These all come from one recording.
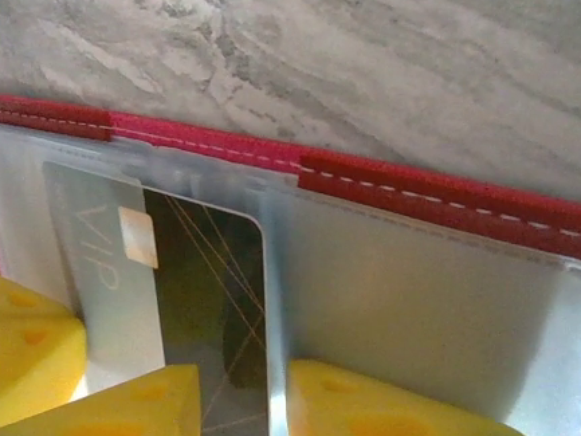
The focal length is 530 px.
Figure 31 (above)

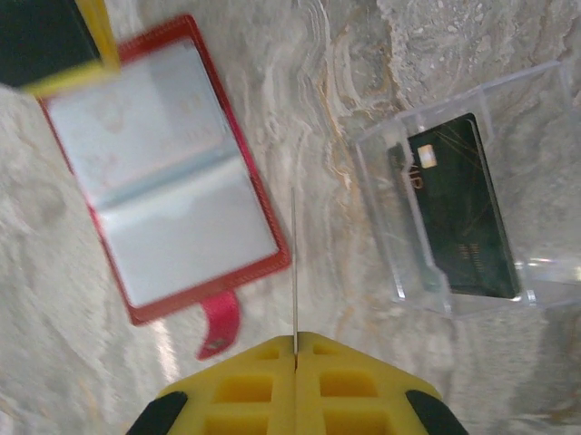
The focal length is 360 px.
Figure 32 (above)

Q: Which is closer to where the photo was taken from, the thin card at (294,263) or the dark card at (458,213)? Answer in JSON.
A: {"result": "dark card"}
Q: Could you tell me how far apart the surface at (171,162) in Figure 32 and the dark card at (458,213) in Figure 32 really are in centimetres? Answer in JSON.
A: {"result_cm": 15.7}
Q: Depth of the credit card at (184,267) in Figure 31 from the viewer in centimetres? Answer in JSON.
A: {"result_cm": 9.2}
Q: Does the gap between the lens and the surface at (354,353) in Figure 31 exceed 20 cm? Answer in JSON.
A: {"result": false}
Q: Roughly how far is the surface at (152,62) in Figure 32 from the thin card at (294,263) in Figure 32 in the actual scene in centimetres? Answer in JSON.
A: {"result_cm": 14.3}
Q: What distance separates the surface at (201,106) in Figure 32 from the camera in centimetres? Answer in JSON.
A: {"result_cm": 20.2}
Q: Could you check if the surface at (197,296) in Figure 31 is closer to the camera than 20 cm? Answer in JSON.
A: {"result": true}
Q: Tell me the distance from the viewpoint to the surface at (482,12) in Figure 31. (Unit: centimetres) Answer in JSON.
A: {"result_cm": 6.0}
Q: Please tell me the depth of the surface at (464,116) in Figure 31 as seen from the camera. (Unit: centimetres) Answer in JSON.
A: {"result_cm": 6.6}
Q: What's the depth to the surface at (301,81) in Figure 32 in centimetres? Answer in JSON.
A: {"result_cm": 21.0}
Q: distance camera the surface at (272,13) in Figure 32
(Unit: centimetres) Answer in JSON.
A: {"result_cm": 20.8}
